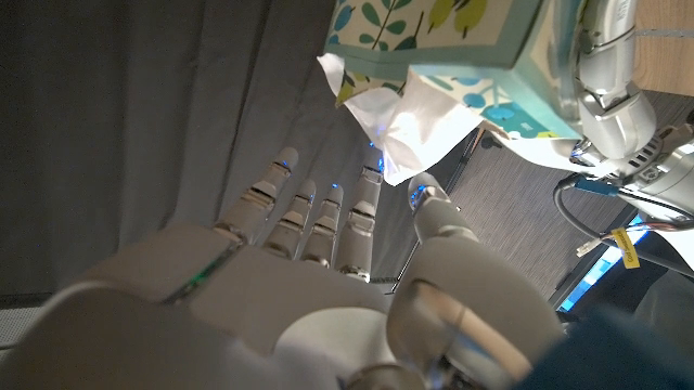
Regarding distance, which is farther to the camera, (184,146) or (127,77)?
(184,146)

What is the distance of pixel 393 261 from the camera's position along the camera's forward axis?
100.4 cm

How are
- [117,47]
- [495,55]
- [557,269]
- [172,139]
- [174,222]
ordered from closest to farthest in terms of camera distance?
[495,55], [117,47], [172,139], [174,222], [557,269]

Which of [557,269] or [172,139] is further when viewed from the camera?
[557,269]

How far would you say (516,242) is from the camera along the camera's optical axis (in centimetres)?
181.8

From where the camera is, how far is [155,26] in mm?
385

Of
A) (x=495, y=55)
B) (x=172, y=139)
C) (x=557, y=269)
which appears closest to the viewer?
(x=495, y=55)

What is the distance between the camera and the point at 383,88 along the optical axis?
0.351ft

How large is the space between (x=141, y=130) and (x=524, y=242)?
2.16 meters

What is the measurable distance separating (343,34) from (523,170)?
2104 millimetres

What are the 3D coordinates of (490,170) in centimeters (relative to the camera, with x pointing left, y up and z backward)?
(-114.1, 24.9, -198.3)

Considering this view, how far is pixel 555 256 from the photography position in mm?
1625

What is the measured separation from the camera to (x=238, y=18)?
43.2cm

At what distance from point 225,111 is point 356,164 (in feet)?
1.16

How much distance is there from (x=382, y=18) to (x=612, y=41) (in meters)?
0.12

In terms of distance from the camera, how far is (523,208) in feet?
5.86

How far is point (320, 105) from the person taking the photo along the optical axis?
578mm

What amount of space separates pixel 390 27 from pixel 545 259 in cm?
209.4

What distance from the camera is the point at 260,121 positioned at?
1.728 ft

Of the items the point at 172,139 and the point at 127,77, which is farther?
the point at 172,139

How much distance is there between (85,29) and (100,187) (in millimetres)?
235

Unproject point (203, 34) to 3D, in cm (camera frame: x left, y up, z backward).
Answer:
(25.4, 26.9, -41.7)

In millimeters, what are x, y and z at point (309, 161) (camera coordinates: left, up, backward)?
(107, 100, -628)
